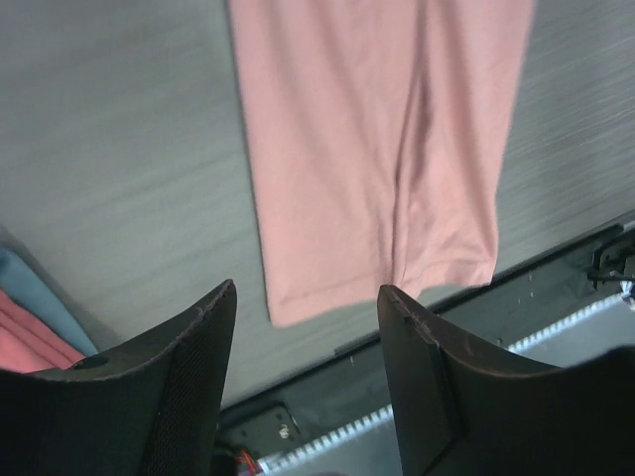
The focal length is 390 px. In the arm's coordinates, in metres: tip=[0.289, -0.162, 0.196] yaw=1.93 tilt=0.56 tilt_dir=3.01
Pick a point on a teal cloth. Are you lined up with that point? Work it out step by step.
Teal cloth: at (21, 283)
Spot straight below the gripper: (247, 181)
Gap right in the image ≈ -0.164 m
Gap up in the image ≈ -0.057 m
Image right, in the arm's axes = (cos(yaw), sin(yaw)) = (cos(1.93), sin(1.93)) = (-0.352, 0.936)
Image up, in the arm's axes = (-sin(yaw), cos(yaw)) = (-0.936, -0.352)
Move = gap right · image right + gap up · image up = -0.164 · (-0.352, 0.936) + (-0.057) · (-0.936, -0.352) = (0.111, -0.133) m
New position = tip + move = (0.289, -0.162) + (0.111, -0.133) = (0.400, -0.295) m
Distance to move = √(0.111² + (-0.133)²) = 0.173 m
Lined up (within 0.02 m)? 0.173 ≥ 0.02, so no
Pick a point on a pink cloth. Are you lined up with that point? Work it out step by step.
Pink cloth: at (378, 103)
Spot straight below the gripper: (247, 181)
Gap right in the image ≈ 0.107 m
Gap up in the image ≈ 0.057 m
Image right, in the arm's axes = (cos(yaw), sin(yaw)) = (cos(1.93), sin(1.93)) = (-0.352, 0.936)
Image up, in the arm's axes = (-sin(yaw), cos(yaw)) = (-0.936, -0.352)
Move = gap right · image right + gap up · image up = 0.107 · (-0.352, 0.936) + 0.057 · (-0.936, -0.352) = (-0.091, 0.080) m
New position = tip + move = (0.289, -0.162) + (-0.091, 0.080) = (0.198, -0.082) m
Distance to move = √((-0.091)² + 0.080²) = 0.121 m
Lined up (within 0.02 m)? 0.121 ≥ 0.02, so no
